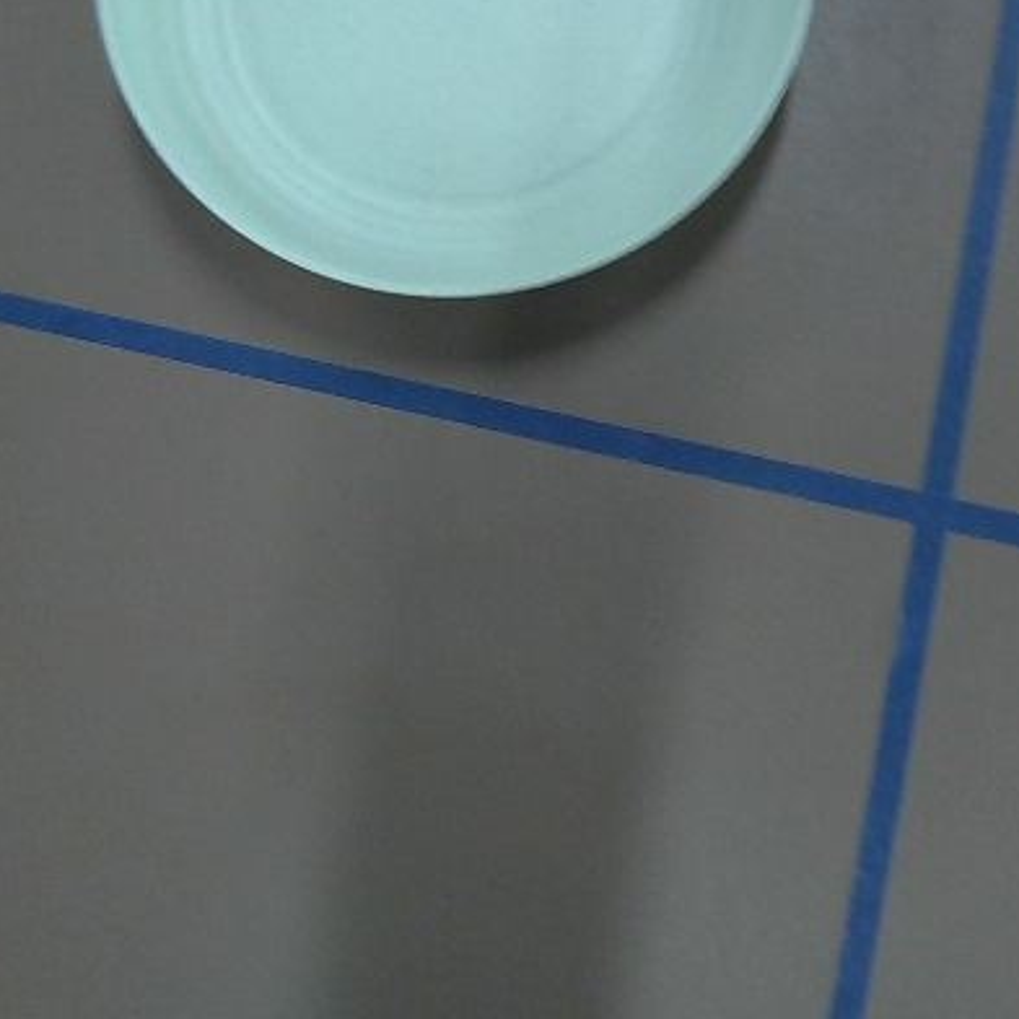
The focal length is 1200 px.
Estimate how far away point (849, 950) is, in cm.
36.4
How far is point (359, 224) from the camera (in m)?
0.38
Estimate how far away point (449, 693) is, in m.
0.38
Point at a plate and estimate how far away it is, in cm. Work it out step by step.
Location: (449, 32)
Endpoints: (102, 35), (802, 35)
Apparent span = 802 - 102 = 700 px
Actual span ≈ 21.6 cm
Depth = focal length × actual span / apparent span = 1200 × 21.6 / 700 = 37.0 cm
